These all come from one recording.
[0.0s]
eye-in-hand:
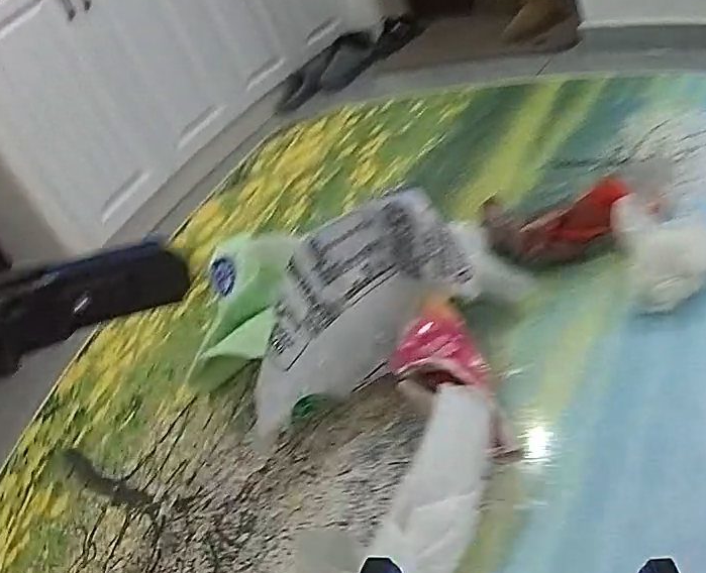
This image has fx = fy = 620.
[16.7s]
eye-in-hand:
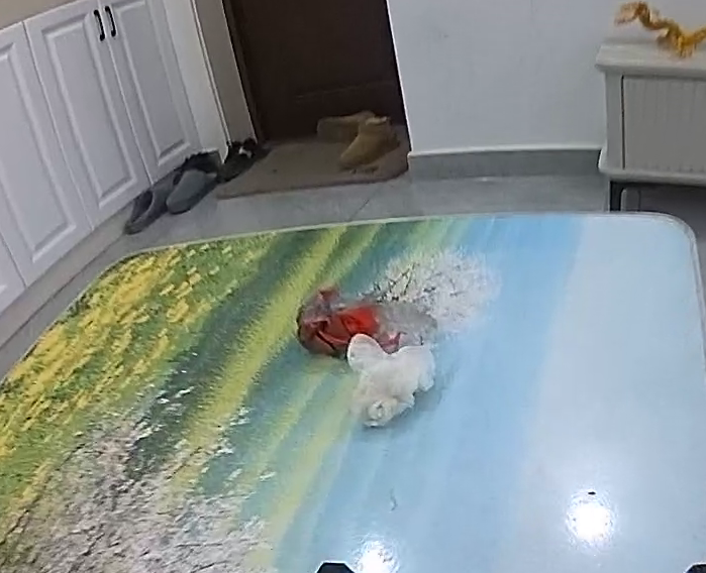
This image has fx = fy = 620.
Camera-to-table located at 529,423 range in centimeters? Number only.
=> 30
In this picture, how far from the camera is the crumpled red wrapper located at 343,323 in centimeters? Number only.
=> 38
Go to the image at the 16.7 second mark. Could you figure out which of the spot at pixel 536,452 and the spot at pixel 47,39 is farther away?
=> spot at pixel 47,39
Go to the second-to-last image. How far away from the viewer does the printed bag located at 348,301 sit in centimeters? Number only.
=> 26
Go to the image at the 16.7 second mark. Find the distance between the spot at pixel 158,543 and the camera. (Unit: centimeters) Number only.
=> 30
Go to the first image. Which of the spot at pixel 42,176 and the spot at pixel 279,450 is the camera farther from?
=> spot at pixel 42,176
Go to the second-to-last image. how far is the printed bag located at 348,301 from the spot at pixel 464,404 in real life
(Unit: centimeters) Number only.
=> 8
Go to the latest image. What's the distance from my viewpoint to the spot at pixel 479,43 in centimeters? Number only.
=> 164
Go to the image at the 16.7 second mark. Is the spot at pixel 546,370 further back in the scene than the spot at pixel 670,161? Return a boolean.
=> False
